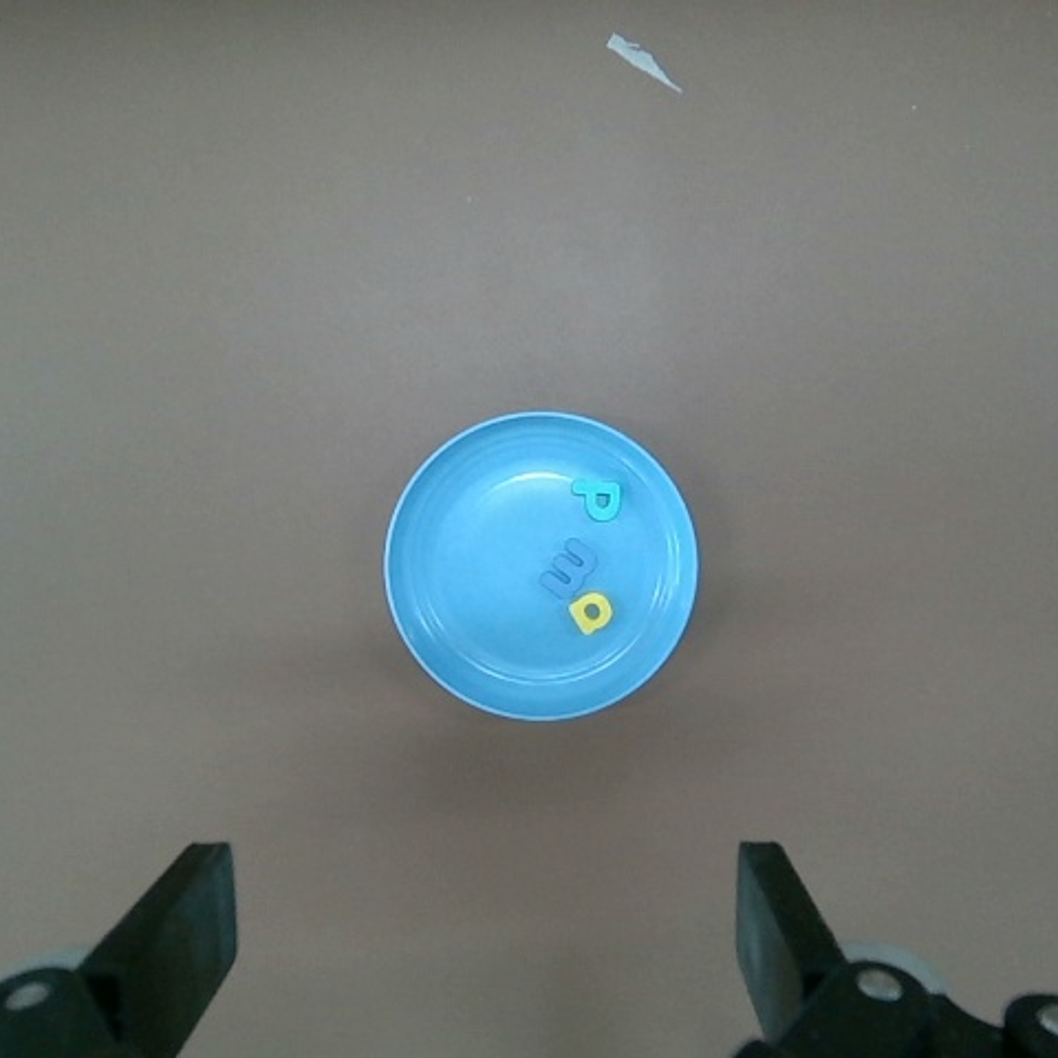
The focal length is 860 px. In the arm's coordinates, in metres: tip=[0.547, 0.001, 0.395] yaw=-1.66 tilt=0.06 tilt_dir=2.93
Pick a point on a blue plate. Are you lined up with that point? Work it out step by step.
Blue plate: pixel (543, 541)
Spot straight below the gripper: (531, 545)
Offset right in the picture ≈ 0.008 m
Offset up in the picture ≈ 0.003 m
Picture right, in the arm's axes = (cos(yaw), sin(yaw)) = (cos(-1.66), sin(-1.66)) = (-0.089, -0.996)
Picture up, in the arm's axes = (-sin(yaw), cos(yaw)) = (0.996, -0.089)
Move = offset right * picture right + offset up * picture up = 0.008 * (-0.089, -0.996) + 0.003 * (0.996, -0.089) = (0.002, -0.008) m
New position = tip + move = (0.547, 0.001) + (0.002, -0.008) = (0.549, -0.007) m
Length of the move = sqrt(0.002^2 + (-0.008)^2) = 0.008 m
Lined up (within 0.02 m)? 0.008 < 0.02, so yes
